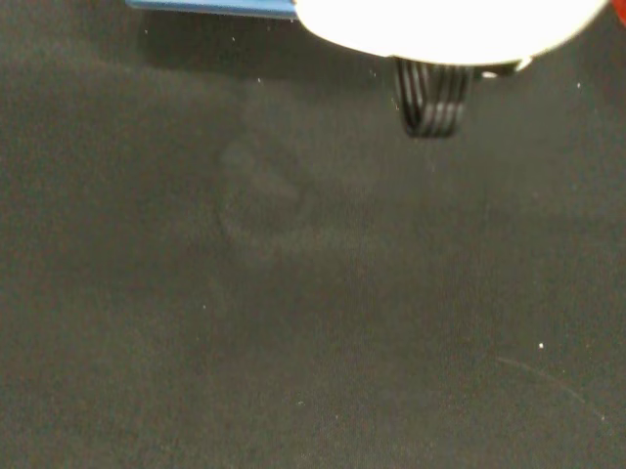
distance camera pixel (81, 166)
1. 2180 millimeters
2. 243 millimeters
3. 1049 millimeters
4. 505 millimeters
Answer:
2.
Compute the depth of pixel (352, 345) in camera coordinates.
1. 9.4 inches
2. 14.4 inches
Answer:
1.
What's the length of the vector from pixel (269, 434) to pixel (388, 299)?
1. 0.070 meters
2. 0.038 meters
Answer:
1.
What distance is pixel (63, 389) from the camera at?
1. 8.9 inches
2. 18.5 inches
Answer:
1.
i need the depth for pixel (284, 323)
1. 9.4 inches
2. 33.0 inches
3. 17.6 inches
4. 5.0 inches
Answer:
1.
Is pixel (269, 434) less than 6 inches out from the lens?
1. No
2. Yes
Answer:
1.
